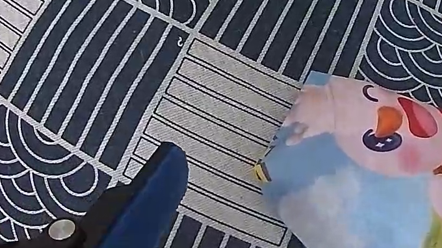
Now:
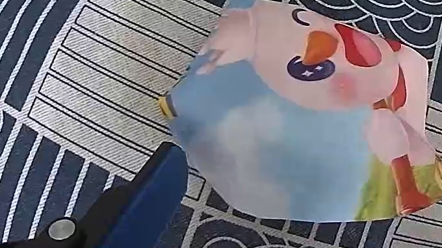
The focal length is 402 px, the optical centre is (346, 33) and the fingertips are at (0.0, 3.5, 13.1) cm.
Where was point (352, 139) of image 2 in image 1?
[417, 199]
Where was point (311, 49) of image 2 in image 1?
[381, 123]
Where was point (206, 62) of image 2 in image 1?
[292, 134]
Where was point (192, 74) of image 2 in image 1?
[281, 144]
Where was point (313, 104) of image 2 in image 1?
[385, 171]
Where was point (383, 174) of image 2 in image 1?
[441, 227]
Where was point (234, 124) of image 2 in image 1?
[317, 186]
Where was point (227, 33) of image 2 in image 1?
[308, 109]
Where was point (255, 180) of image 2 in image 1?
[337, 232]
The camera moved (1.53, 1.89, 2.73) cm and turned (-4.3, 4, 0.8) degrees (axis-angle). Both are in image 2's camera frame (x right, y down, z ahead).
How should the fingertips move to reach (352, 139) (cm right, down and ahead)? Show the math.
Match in image 1: (417, 199)
Lens distortion: too large to triangulate
Depth by eye ~ 11.5 cm
Right of the camera = (x - centre x) * depth / focal length = (352 - 346) * 11.5 / 402 = 0.2 cm
Down from the camera = (y - centre y) * depth / focal length = (139 - 33) * 11.5 / 402 = 3.0 cm
Offset = (right, down, depth) - fingertips = (0.2, 3.0, 11.5) - (0.0, 3.5, 13.1) = (0.2, -0.5, -1.6) cm
Between the fingers? yes
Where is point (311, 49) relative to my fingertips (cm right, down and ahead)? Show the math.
Match in image 1: (381, 123)
Lens distortion: small
With the camera's turn undone = (381, 123) rotated by (4.3, -4, -0.8) degrees = (354, 91)
Shift in x = 354 - 311 = 43 px
Pixels from centre = 354 - 346 = 8 px
Depth = (focal length * move right - pixels from centre * move ahead) / shift = (402 * 1.53 - 8 * 2.73) / 43 = (615.06 - 21.84) / 43 = 593.22 / 43 = 13.8 cm
Right of the camera = (x - centre x) * depth / focal length = (311 - 346) * 13.8 / 402 = -1.2 cm
Down from the camera = (y - centre y) * depth / focal length = (49 - 33) * 13.8 / 402 = 0.5 cm
Offset = (right, down, depth) - fingertips = (-1.2, 0.5, 13.8) - (0.0, 3.5, 13.1) = (-1.2, -3.0, 0.7) cm
Between the fingers? no
